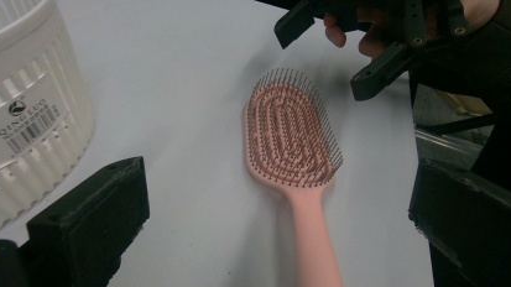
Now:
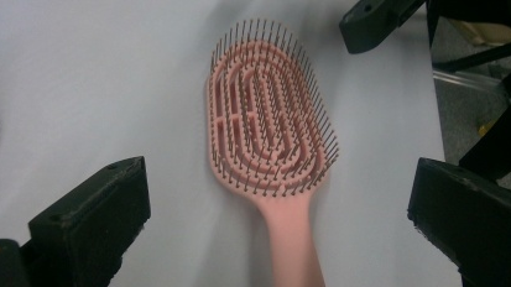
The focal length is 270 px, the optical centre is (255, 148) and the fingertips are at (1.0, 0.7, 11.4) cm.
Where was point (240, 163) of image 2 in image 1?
[271, 165]
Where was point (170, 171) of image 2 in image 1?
[216, 168]
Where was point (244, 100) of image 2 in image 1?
[273, 123]
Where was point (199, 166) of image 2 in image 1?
[238, 166]
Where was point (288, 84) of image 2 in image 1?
[306, 116]
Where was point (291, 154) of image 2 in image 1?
[307, 162]
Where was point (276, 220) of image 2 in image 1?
[298, 203]
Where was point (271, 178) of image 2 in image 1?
[294, 175]
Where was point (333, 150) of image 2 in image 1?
[339, 160]
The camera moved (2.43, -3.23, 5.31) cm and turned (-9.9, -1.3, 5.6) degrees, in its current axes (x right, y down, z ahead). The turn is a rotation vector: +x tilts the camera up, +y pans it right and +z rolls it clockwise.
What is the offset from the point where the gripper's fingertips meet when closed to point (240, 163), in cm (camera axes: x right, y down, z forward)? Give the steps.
Same point in image 1: (271, 165)
Lens distortion: small
Corrected for the turn = (271, 165) rotated by (9.9, 1.3, -5.6) degrees = (277, 116)
Parallax in y = 116 - 163 = -47 px
Pixels from centre = 116 - 148 = -32 px
Depth = (focal length * move down - pixels from centre * move ahead) / parallax = (270 * (-3.23) - (-32) * 5.31) / (-47) = (-872.1 - (-169.92)) / (-47) = -702.18 / (-47) = 14.9 cm
Right of the camera = (x - centre x) * depth / focal length = (240 - 255) * 14.9 / 270 = -0.8 cm
Down from the camera = (y - centre y) * depth / focal length = (163 - 148) * 14.9 / 270 = 0.8 cm
From the fingertips = (right, down, depth) - fingertips = (-0.8, 0.8, 14.9) - (1.0, 0.7, 11.4) = (-1.8, 0.1, 3.5) cm
Would closing now pinch that exact spot? no
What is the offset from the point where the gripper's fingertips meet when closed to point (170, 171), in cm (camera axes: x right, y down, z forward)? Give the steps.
Same point in image 1: (216, 168)
Lens distortion: small
Corrected for the turn = (216, 168) rotated by (9.9, 1.3, -5.6) degrees = (222, 125)
Parallax in x = 222 - 170 = 52 px
Pixels from centre = 222 - 255 = -33 px
Depth = (focal length * move right - pixels from centre * move ahead) / parallax = (270 * 2.43 - (-33) * 5.31) / 52 = (656.1 - (-175.23)) / 52 = 831.33 / 52 = 16.0 cm
Right of the camera = (x - centre x) * depth / focal length = (170 - 255) * 16.0 / 270 = -5.0 cm
Down from the camera = (y - centre y) * depth / focal length = (171 - 148) * 16.0 / 270 = 1.4 cm
From the fingertips = (right, down, depth) - fingertips = (-5.0, 1.4, 16.0) - (1.0, 0.7, 11.4) = (-6.0, 0.7, 4.6) cm
Would closing now pinch that exact spot? no
